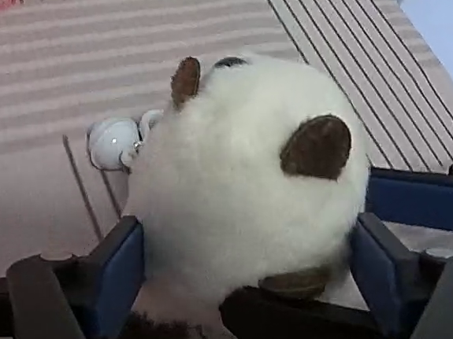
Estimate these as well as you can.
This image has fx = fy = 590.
**Question:** Give the depth of the round white plush toy at pixel (251, 175) relative to the camera. In inches, please. Use a full sentence.
**Answer:** Seen from the camera, the round white plush toy at pixel (251, 175) lies at a depth of 5.5 in.

**Question:** is the round white plush toy at pixel (251, 175) thinner than 2 in across
**Answer:** No

